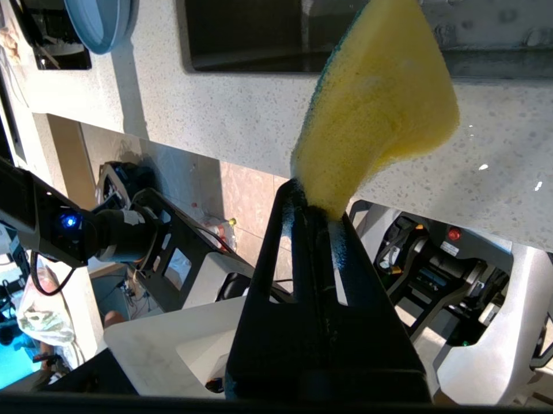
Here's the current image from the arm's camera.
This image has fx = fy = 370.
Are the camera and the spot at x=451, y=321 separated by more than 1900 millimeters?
No
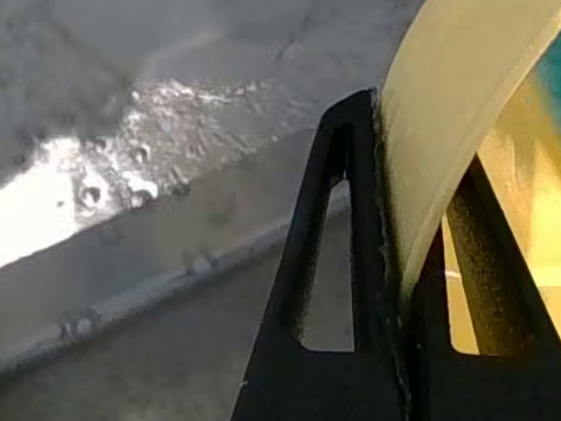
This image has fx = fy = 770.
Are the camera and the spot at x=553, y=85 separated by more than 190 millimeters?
No
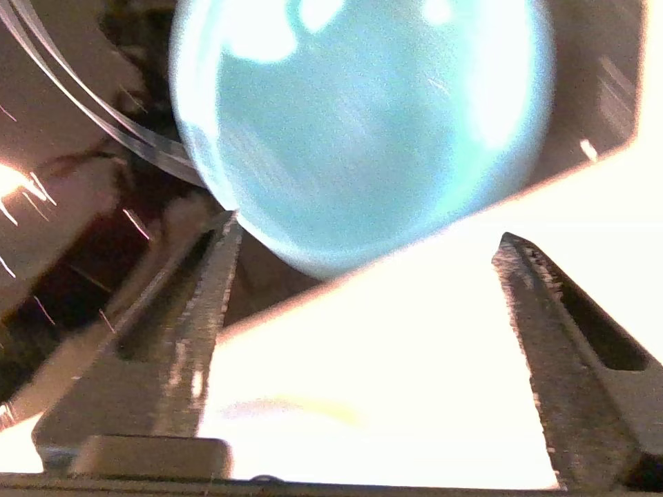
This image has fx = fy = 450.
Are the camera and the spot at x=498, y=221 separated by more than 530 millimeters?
No
